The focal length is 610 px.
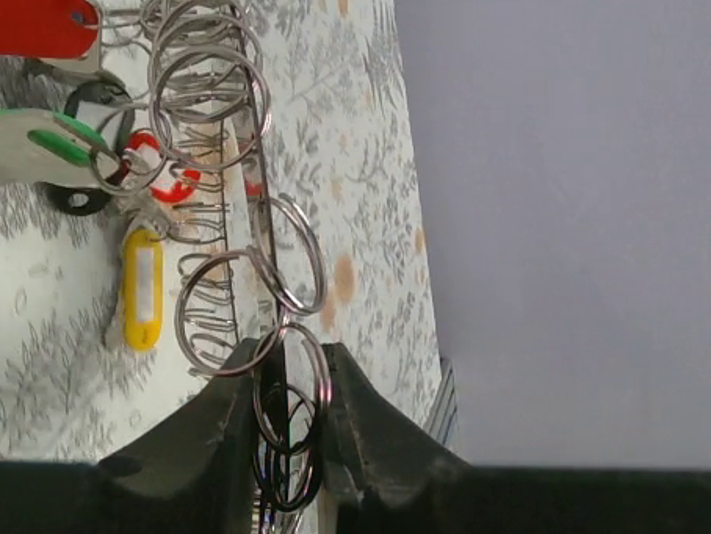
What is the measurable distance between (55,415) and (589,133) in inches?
23.46

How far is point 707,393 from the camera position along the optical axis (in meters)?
0.72

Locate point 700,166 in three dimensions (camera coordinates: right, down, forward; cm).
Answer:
(34.0, -9.9, 63.2)

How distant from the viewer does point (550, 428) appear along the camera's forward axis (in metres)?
0.80

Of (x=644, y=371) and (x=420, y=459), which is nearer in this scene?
(x=420, y=459)

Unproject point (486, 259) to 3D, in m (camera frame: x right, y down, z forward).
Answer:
(0.152, -0.009, 0.735)

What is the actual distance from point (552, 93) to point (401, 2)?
0.593ft

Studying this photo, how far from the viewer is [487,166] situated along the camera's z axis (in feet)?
2.26

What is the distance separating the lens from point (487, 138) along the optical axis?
2.223 feet

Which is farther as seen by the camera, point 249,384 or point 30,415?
point 30,415

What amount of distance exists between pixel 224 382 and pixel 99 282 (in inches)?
5.18

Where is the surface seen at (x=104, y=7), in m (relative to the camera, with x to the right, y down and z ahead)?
(-0.096, -0.099, 0.225)

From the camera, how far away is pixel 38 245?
19.3cm

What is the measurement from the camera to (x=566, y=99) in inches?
25.25

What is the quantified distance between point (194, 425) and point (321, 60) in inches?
14.86

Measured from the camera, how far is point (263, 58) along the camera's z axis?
345 millimetres

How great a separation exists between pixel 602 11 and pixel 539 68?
0.07 meters

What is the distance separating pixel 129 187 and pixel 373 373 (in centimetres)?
33.5

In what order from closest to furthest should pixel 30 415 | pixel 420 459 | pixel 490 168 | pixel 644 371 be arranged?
pixel 420 459
pixel 30 415
pixel 490 168
pixel 644 371

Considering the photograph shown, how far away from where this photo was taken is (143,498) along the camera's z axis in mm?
40

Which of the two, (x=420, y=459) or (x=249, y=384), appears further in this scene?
(x=249, y=384)

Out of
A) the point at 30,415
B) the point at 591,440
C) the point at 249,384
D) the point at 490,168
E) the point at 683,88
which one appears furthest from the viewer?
the point at 591,440

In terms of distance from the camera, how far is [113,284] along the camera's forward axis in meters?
0.23
